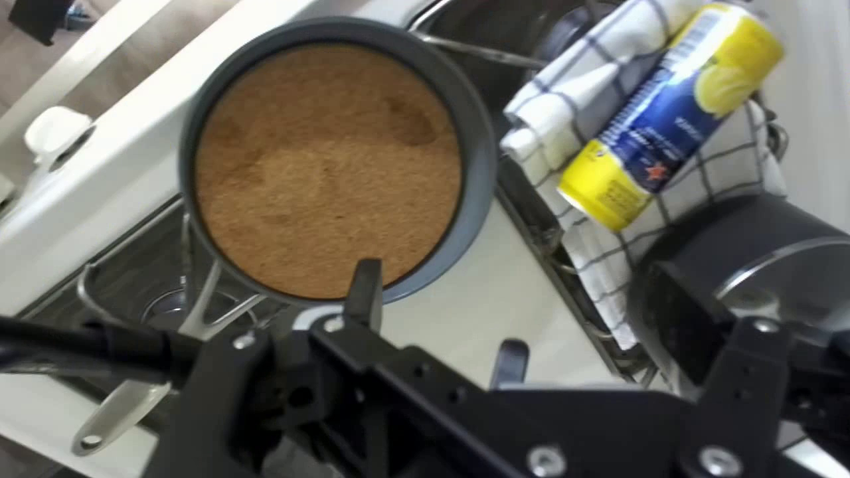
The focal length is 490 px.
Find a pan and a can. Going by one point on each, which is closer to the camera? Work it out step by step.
Pan: pixel (480, 172), depth ≈ 35.6 cm
Can: pixel (671, 119), depth ≈ 30.4 cm
Comparison: 30.4 < 35.6
Closer: can
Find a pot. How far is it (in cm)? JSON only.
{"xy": [744, 226], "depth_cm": 38.4}
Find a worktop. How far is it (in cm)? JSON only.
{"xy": [479, 318], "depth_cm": 47.0}
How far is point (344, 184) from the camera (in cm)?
34.4
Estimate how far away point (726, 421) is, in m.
0.077
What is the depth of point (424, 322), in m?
0.460
